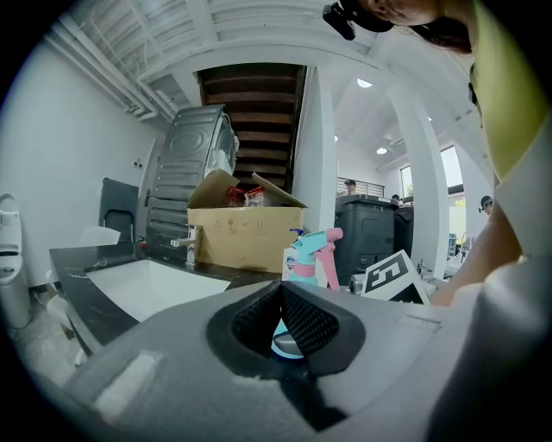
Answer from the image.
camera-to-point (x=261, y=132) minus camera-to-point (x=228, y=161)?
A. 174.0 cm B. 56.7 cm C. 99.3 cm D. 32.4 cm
B. 56.7 cm
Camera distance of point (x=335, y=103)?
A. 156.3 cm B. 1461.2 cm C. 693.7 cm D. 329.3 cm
D. 329.3 cm
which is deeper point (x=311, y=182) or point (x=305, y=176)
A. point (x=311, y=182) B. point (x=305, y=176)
B. point (x=305, y=176)
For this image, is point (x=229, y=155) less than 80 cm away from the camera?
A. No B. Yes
A. No
